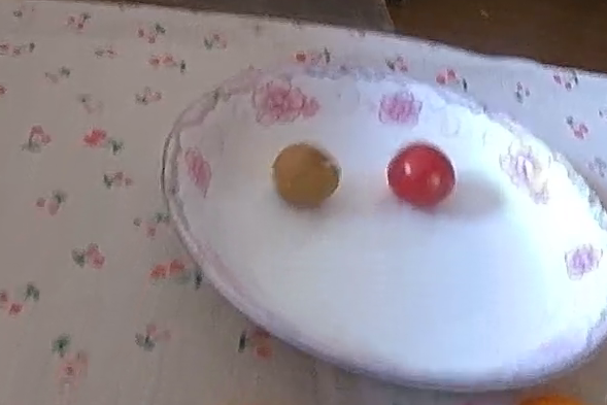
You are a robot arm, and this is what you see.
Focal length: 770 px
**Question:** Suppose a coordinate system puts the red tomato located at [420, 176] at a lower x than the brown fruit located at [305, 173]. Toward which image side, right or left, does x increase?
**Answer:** Left.

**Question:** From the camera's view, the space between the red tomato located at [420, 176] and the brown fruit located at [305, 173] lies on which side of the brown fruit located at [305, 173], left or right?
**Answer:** Right.

